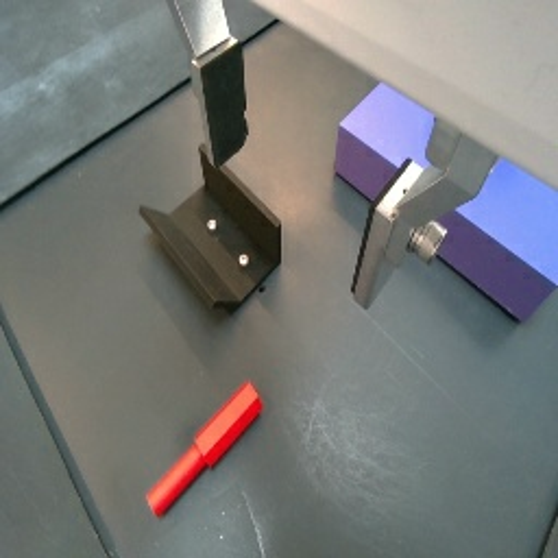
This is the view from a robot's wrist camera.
Q: How far off is the fixture from whoever took this picture? Use mm. Tell me briefly.
A: The fixture sits about 360 mm away.
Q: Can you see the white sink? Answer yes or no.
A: No
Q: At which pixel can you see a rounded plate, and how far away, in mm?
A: I'd need a view that shows the rounded plate, and this one doesn't.
